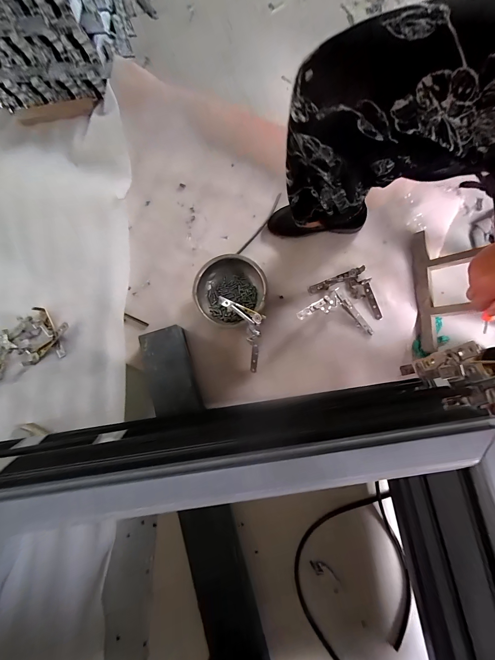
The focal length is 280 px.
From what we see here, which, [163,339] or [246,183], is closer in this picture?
[163,339]

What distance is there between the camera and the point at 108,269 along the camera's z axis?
81.3cm

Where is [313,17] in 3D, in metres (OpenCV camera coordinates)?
(0.230, -1.088, 0.977)

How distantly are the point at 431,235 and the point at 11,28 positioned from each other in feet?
4.125

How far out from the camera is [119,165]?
0.924m

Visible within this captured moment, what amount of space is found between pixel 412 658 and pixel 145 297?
3.198ft

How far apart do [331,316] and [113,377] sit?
561mm

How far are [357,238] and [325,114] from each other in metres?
0.517

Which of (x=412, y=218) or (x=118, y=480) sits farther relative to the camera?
(x=412, y=218)

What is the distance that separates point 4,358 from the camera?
2.387ft

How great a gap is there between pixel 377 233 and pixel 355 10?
2.791 ft

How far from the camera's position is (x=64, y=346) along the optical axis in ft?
2.408

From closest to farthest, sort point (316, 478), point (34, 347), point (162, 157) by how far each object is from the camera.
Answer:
point (316, 478) → point (34, 347) → point (162, 157)

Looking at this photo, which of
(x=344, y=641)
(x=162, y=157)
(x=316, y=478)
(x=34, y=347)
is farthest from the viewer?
(x=162, y=157)

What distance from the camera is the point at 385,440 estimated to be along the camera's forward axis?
0.268 meters

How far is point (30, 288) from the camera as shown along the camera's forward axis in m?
0.779

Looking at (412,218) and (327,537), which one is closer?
(327,537)

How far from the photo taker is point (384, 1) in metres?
0.953

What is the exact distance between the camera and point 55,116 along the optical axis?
0.897 m

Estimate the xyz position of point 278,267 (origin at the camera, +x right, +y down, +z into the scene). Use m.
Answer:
(0.085, -0.170, 0.759)

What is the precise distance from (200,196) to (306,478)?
0.801 metres

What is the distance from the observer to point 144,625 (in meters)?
0.609

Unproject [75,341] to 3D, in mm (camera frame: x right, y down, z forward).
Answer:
(-448, 31, 731)
